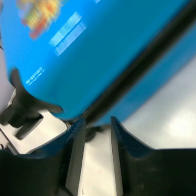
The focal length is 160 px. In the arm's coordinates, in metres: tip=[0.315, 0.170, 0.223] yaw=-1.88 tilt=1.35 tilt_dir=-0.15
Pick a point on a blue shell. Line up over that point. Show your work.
Blue shell: at (95, 53)
Where the gripper would land: (163, 145)
Offset right in the image ≈ -0.008 m
Offset up in the image ≈ 0.084 m
Image right, in the arm's axes = (cos(yaw), sin(yaw)) = (cos(-1.88), sin(-1.88)) = (-0.304, -0.953)
Image up, in the arm's axes = (-sin(yaw), cos(yaw)) = (0.953, -0.304)
Move = offset right × image right + offset up × image up = -0.008 × (-0.304, -0.953) + 0.084 × (0.953, -0.304) = (0.082, -0.018) m
New position = tip + move = (0.315, 0.170) + (0.082, -0.018) = (0.397, 0.152) m
Distance to move = √(0.082² + (-0.018)²) = 0.084 m
Lined up to begin with (within 0.02 m)? 0.084 ≥ 0.02, so no
